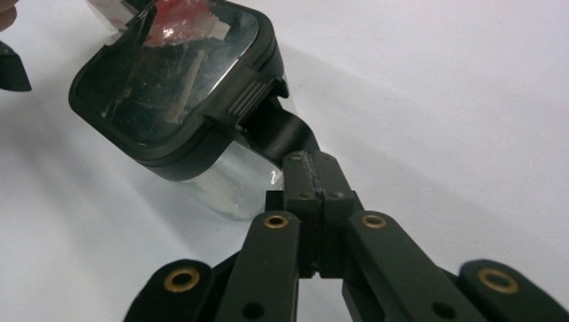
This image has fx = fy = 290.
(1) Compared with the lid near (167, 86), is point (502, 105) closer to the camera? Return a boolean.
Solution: false
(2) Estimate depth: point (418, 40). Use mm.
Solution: Roughly 194mm.
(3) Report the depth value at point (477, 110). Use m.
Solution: Somewhere near 0.162m.
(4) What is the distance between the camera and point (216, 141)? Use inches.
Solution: Depth: 4.1in.
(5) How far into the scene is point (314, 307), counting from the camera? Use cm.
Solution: Maybe 13.9cm.
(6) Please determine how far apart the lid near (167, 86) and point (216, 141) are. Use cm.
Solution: Just about 2.9cm.
